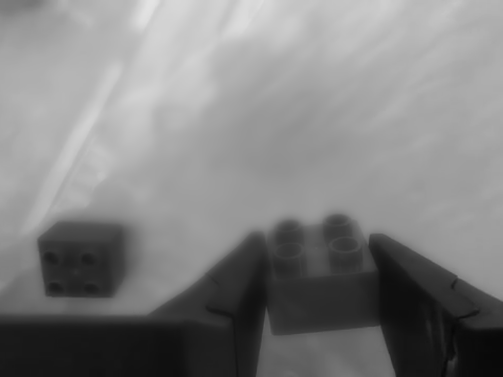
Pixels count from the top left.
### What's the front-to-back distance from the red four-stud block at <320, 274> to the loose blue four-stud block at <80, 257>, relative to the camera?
about 0.073 m

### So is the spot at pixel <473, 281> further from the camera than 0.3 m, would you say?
no

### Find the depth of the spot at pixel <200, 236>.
about 0.183 m

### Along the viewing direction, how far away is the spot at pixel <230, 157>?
about 0.170 m

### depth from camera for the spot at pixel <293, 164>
about 0.172 m

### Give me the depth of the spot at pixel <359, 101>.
about 0.163 m

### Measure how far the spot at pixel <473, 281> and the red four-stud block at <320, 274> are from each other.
about 0.170 m

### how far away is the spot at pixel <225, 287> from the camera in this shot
about 0.070 m

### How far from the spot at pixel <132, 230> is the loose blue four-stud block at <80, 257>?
about 0.029 m

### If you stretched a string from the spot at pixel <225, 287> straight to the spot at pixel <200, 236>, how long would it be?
about 0.115 m

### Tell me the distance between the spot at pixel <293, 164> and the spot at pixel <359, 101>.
about 0.045 m

